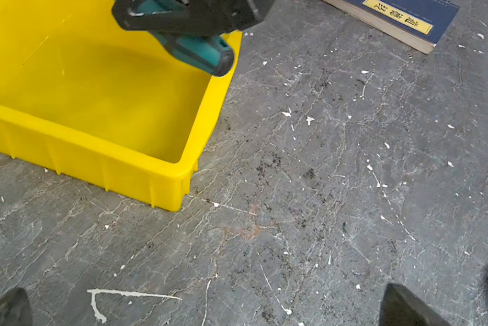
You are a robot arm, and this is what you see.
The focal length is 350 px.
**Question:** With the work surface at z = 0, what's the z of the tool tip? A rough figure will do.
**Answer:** around 0.18 meters

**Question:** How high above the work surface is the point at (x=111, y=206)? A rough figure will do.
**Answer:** around 0.00 meters

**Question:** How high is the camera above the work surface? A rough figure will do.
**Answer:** around 0.29 meters

